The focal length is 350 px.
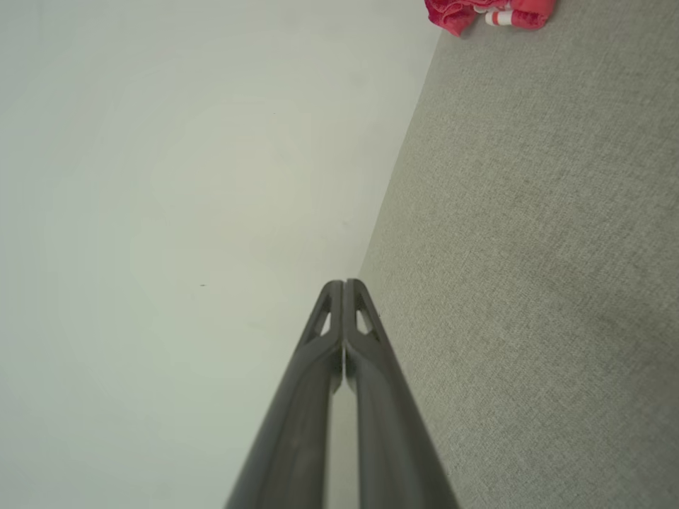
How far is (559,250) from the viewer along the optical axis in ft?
0.569

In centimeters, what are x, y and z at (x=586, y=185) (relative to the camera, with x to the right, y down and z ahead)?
(12.3, -3.4, 16.5)

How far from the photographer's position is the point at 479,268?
0.225 meters

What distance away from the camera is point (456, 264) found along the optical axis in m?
0.248

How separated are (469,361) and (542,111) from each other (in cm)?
16.0

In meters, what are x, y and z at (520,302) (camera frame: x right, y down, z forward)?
(0.101, 0.027, 0.190)

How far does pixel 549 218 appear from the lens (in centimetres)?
18.3

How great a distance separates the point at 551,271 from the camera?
0.176 metres

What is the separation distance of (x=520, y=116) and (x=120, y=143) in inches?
19.74

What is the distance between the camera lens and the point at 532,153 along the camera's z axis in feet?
0.663

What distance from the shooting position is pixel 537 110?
0.205 m

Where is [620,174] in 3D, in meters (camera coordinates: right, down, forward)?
(0.128, -0.036, 0.150)

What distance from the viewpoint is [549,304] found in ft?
0.571

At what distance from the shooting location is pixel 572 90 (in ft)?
0.598
